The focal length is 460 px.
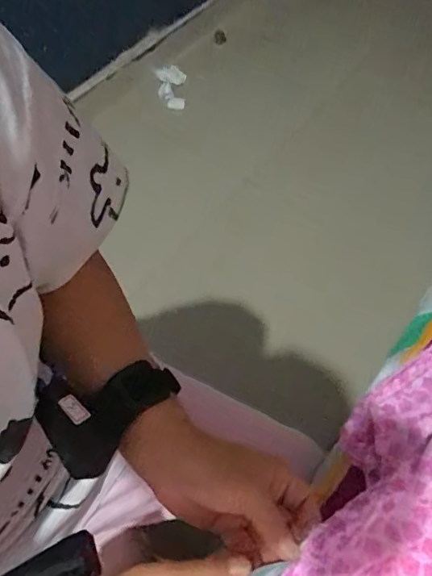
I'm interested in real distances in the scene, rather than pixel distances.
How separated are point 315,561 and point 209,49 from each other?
5.010 feet

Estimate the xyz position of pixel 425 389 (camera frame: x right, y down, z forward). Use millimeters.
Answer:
(219, 106, 481)

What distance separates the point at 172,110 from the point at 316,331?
2.934 feet

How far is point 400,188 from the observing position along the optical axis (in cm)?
119.6

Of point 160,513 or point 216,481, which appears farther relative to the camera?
point 160,513

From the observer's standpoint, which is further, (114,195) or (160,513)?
(160,513)

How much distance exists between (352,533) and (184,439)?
0.427ft

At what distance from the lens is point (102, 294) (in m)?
0.376

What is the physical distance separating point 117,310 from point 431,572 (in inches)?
13.06

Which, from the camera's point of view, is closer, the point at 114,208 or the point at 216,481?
the point at 216,481

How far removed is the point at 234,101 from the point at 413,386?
4.136ft

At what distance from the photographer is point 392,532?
1.080 ft

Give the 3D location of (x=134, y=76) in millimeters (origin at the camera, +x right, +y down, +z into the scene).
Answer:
(-277, -717, 1557)

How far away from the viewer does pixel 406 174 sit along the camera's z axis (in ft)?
3.805

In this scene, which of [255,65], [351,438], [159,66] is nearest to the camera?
[351,438]

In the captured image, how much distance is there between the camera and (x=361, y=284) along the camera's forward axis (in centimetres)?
141.5

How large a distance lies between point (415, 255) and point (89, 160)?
1.156 meters

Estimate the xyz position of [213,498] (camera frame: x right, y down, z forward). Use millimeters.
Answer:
(-2, 143, 312)

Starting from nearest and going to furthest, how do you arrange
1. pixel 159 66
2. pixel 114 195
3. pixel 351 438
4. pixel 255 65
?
pixel 114 195
pixel 351 438
pixel 255 65
pixel 159 66

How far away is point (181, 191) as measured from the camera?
5.259 feet

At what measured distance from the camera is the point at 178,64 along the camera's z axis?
5.217ft

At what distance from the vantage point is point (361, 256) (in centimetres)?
137.7

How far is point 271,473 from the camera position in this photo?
1.115ft
